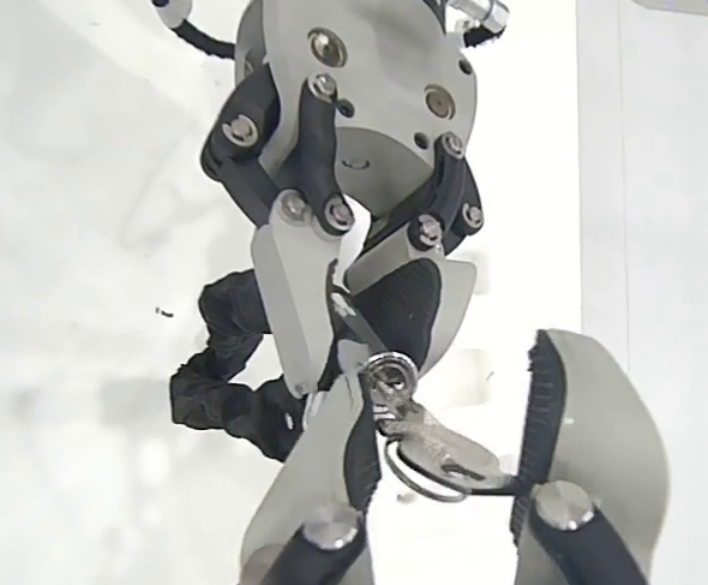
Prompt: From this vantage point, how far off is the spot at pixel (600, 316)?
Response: The spot at pixel (600, 316) sits 1376 millimeters from the camera.

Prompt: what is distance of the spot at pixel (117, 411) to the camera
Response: Looking through the camera, the spot at pixel (117, 411) is about 427 millimeters away.

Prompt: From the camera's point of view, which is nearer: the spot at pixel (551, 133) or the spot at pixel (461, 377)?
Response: Of the spot at pixel (551, 133) and the spot at pixel (461, 377), nearest the camera position is the spot at pixel (461, 377).

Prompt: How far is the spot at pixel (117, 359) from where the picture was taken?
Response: The spot at pixel (117, 359) sits 434 millimeters from the camera.

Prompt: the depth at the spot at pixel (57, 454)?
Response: The spot at pixel (57, 454) has a depth from the camera of 411 millimeters.

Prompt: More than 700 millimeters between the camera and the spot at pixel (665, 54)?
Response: yes

